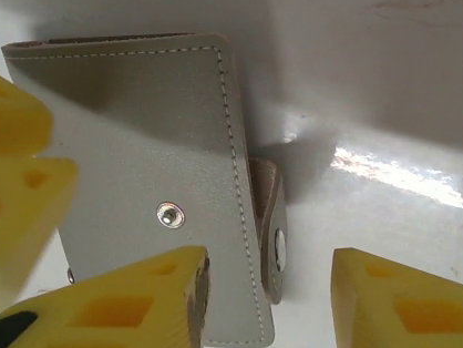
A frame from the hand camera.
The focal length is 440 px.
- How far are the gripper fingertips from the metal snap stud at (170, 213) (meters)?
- ~0.050 m.
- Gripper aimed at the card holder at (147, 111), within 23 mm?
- No.
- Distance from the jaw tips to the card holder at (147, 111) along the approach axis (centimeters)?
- ~4.0 cm.
